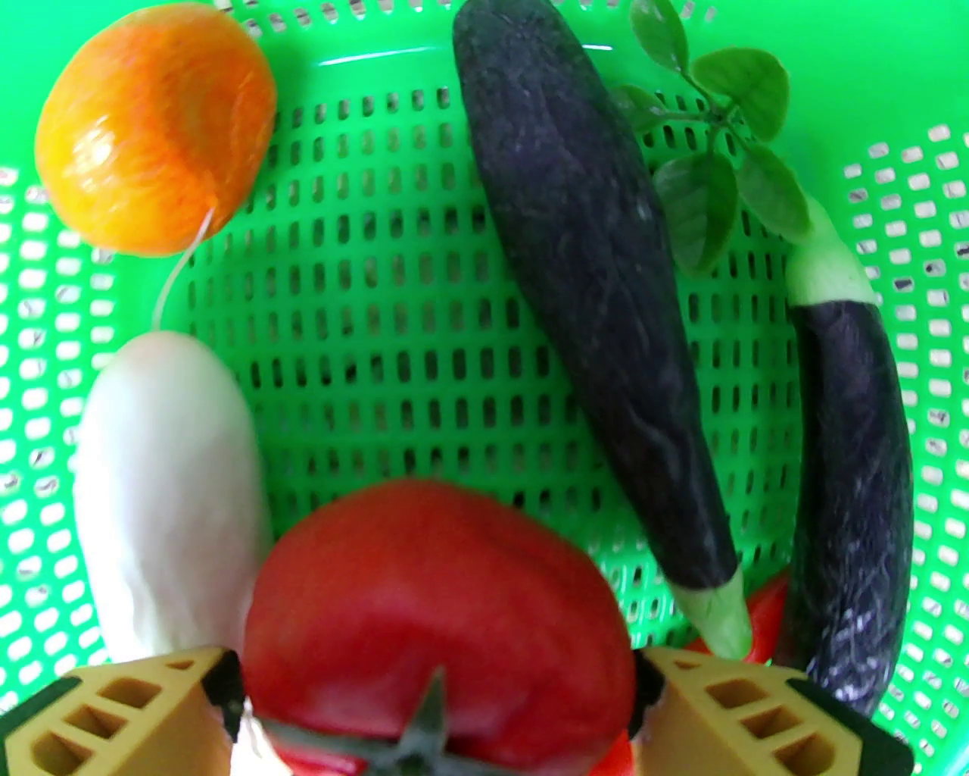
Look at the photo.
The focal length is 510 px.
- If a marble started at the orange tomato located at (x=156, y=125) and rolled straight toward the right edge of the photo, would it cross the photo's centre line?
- Yes.
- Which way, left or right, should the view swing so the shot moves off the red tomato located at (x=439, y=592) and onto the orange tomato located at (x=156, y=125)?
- Left.
